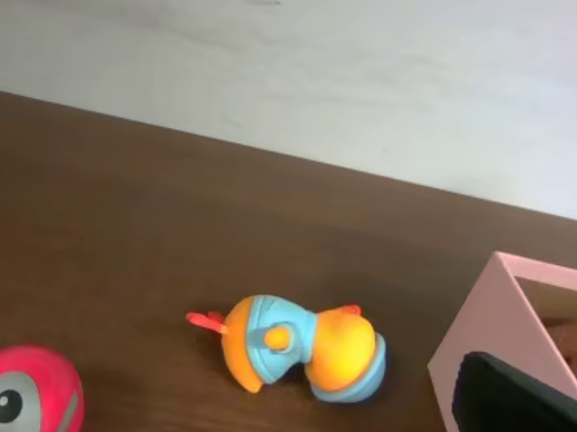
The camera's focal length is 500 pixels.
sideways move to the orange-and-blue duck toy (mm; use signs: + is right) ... +31
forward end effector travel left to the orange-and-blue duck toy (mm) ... 150
